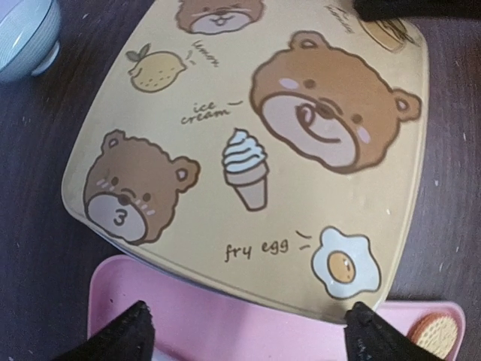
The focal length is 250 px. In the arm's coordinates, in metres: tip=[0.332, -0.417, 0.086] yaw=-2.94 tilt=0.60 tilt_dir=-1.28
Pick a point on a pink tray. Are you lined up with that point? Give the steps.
Pink tray: pixel (203, 325)
Where the gripper would land if lowered vertically: (251, 312)
Error right in the picture ≈ -0.037 m
Error up in the picture ≈ -0.031 m
Picture right, in the arm's axes = (cos(yaw), sin(yaw)) = (cos(-2.94), sin(-2.94)) = (-0.980, -0.200)
Picture up, in the arm's axes = (-sin(yaw), cos(yaw)) = (0.200, -0.980)
Move = error right × picture right + error up × picture up = -0.037 × (-0.980, -0.200) + (-0.031) × (0.200, -0.980) = (0.030, 0.038) m
Target = tip + move = (0.332, -0.417) + (0.030, 0.038) = (0.362, -0.379) m
Distance to move = √(0.030² + 0.038²) = 0.048 m
Lined up (within 0.02 m)? 0.048 ≥ 0.02, so no
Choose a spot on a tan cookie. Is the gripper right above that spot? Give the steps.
Tan cookie: pixel (434, 334)
Where the gripper would land if lowered vertically: (251, 312)
Error right in the picture ≈ 0.143 m
Error up in the picture ≈ -0.054 m
Picture right, in the arm's axes = (cos(yaw), sin(yaw)) = (cos(-2.94), sin(-2.94)) = (-0.980, -0.200)
Picture up, in the arm's axes = (-sin(yaw), cos(yaw)) = (0.200, -0.980)
Move = error right × picture right + error up × picture up = 0.143 × (-0.980, -0.200) + (-0.054) × (0.200, -0.980) = (-0.151, 0.024) m
Target = tip + move = (0.332, -0.417) + (-0.151, 0.024) = (0.181, -0.393) m
Distance to move = √((-0.151)² + 0.024²) = 0.153 m
Lined up (within 0.02 m)? 0.153 ≥ 0.02, so no
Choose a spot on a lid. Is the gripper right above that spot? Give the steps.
Lid: pixel (251, 167)
Where the gripper would land if lowered vertically: (251, 312)
Error right in the picture ≈ 0.000 m
Error up in the picture ≈ 0.065 m
Picture right, in the arm's axes = (cos(yaw), sin(yaw)) = (cos(-2.94), sin(-2.94)) = (-0.980, -0.200)
Picture up, in the arm's axes = (-sin(yaw), cos(yaw)) = (0.200, -0.980)
Move = error right × picture right + error up × picture up = 0.000 × (-0.980, -0.200) + 0.065 × (0.200, -0.980) = (0.013, -0.064) m
Target = tip + move = (0.332, -0.417) + (0.013, -0.064) = (0.345, -0.481) m
Distance to move = √(0.013² + (-0.064)²) = 0.065 m
Lined up (within 0.02 m)? 0.065 ≥ 0.02, so no
